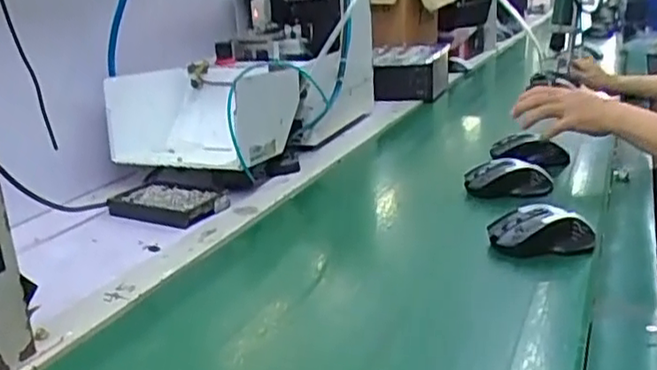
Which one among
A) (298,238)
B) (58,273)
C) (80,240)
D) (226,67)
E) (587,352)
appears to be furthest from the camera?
(226,67)

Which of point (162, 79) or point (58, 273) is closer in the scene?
point (58, 273)

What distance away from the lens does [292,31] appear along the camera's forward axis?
1107mm

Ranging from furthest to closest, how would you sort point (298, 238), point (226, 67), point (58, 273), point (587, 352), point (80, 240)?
point (226, 67), point (298, 238), point (80, 240), point (58, 273), point (587, 352)

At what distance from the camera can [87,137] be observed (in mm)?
955

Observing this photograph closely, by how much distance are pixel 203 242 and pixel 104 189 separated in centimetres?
28.9

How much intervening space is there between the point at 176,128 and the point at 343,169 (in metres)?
0.268

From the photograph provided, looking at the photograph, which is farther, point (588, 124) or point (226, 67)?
point (226, 67)

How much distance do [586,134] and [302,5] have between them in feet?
1.771

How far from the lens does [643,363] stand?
0.492 meters

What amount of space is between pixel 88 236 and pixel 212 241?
0.164 meters

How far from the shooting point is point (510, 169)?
0.872 meters

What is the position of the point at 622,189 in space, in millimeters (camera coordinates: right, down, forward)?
(383, 6, 864)

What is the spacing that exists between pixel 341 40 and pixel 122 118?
1.323 feet

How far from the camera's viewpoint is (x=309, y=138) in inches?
45.67

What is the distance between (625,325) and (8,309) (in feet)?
1.622

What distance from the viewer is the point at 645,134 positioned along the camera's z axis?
0.915m

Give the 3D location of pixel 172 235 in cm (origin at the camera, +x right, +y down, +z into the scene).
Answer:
(-18.8, 6.0, 80.0)

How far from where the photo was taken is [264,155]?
3.098ft

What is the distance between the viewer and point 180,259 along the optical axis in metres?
0.726

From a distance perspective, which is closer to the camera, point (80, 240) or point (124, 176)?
point (80, 240)

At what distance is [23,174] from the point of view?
3.260 ft

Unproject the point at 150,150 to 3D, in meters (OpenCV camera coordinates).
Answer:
(-0.267, -0.051, 1.001)
